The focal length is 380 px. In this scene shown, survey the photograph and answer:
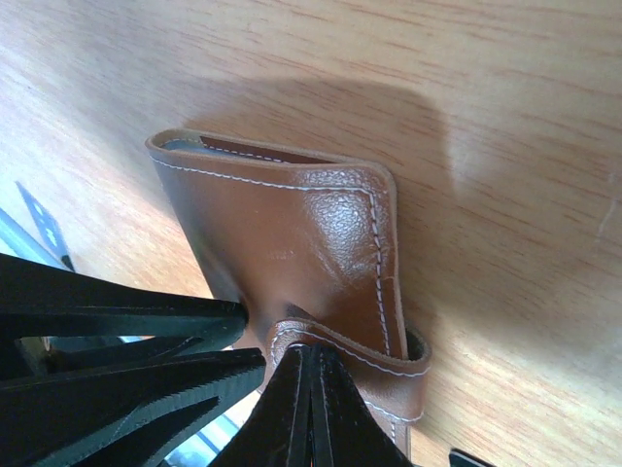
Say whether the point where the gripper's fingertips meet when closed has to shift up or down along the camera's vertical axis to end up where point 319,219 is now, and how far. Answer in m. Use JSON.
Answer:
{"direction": "up", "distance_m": 0.036}

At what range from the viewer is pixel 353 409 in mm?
63

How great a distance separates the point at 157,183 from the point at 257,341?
69 millimetres

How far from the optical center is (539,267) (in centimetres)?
6.6

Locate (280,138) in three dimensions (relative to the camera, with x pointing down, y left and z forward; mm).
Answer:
(-21, 6, 89)

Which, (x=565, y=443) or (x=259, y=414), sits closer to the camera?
(x=259, y=414)

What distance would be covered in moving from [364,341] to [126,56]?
10.4 cm

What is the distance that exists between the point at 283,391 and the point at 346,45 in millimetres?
63

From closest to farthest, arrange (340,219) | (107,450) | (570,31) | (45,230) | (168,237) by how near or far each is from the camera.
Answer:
(570,31) → (340,219) → (107,450) → (168,237) → (45,230)

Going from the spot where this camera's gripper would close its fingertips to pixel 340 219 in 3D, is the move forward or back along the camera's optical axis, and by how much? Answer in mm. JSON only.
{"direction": "back", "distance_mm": 23}

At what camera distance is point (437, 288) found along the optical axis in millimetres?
83

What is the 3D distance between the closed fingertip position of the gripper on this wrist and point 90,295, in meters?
0.061

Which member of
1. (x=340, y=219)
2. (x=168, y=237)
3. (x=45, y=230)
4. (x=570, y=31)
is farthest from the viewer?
(x=45, y=230)

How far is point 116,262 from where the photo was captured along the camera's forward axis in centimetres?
23.8

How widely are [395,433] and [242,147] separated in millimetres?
85

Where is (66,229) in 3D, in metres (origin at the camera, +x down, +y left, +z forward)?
(-0.001, 0.177, 0.278)

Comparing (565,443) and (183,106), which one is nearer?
(565,443)

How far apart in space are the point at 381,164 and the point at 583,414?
0.214ft

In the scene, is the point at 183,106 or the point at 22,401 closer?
the point at 22,401

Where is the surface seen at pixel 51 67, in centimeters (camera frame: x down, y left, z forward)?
(-6.4, 10.1, 14.8)

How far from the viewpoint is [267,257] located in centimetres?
9.5

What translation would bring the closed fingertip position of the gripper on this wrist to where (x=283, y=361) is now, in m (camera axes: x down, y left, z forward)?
(-0.006, 0.006, -0.013)

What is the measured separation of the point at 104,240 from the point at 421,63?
0.223 meters

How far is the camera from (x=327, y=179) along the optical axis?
2.76 inches

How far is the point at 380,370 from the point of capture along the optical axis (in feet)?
0.286

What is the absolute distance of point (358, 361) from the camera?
0.295 ft

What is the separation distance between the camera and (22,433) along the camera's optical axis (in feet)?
0.235
